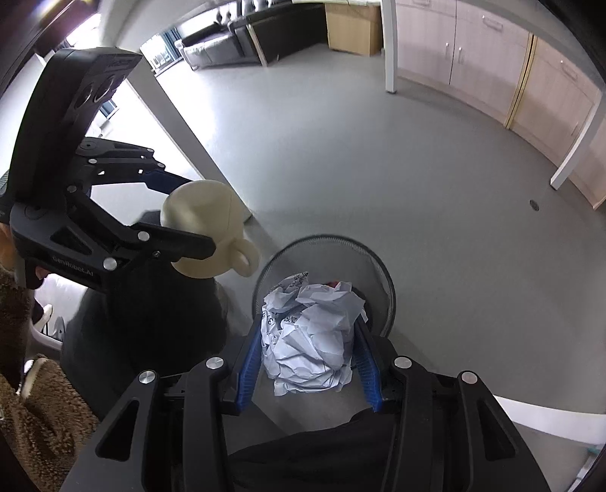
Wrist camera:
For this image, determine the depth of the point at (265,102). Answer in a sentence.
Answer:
The camera's distance to the point at (265,102) comes out to 1147 millimetres.
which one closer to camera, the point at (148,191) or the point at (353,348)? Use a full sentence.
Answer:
The nearer to the camera, of the point at (148,191) and the point at (353,348), is the point at (353,348).
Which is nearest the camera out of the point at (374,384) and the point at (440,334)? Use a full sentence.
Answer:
In the comparison between the point at (374,384) and the point at (440,334), the closer to the camera is the point at (374,384).
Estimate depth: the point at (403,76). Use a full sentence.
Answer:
The point at (403,76) lies at roughly 1038 millimetres from the camera.
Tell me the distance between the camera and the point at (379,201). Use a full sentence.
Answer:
In this image, the depth of the point at (379,201) is roughly 762 millimetres.
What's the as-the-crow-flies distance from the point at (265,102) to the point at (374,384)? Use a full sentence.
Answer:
The Euclidean distance from the point at (265,102) to the point at (374,384) measures 1478 millimetres.
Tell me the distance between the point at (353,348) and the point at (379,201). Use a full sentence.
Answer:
As the crow flies, the point at (353,348) to the point at (379,201) is 738 millimetres.
